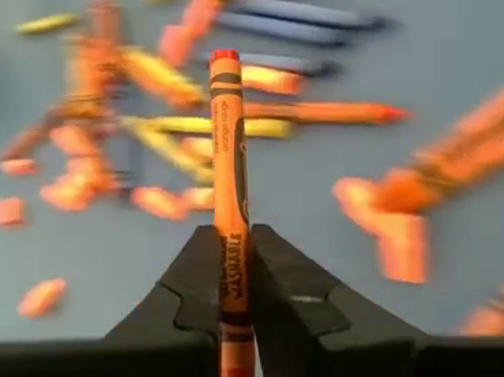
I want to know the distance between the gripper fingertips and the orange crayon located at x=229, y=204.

1.5 cm

